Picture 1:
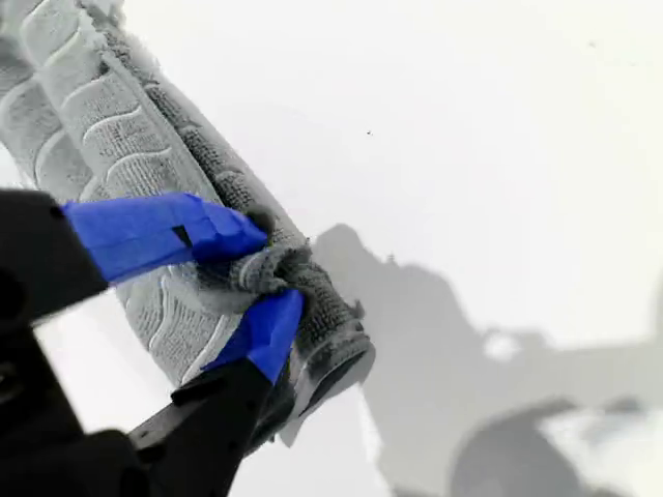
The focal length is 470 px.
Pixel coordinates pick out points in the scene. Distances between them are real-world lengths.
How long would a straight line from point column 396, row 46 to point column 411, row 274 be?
Roughly 0.070 m
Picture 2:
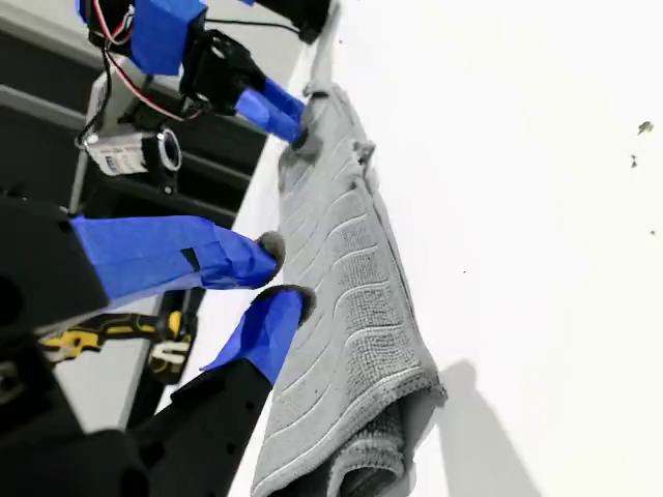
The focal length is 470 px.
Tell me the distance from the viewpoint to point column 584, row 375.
Roughly 0.110 m
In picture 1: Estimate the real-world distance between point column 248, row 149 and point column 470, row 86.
Roughly 0.085 m
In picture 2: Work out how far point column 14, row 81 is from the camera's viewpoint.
Roughly 1.356 m
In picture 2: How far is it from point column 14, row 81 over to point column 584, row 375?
Roughly 1.671 m
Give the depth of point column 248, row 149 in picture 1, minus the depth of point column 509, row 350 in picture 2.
0.045 m
